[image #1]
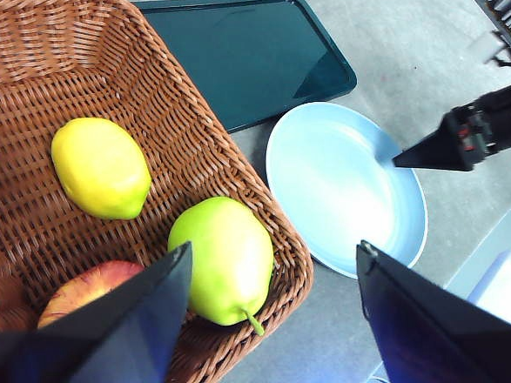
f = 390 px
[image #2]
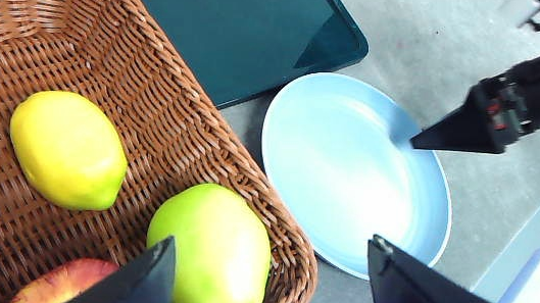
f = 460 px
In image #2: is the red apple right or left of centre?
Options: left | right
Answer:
left
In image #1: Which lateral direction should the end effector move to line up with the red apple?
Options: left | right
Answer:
left
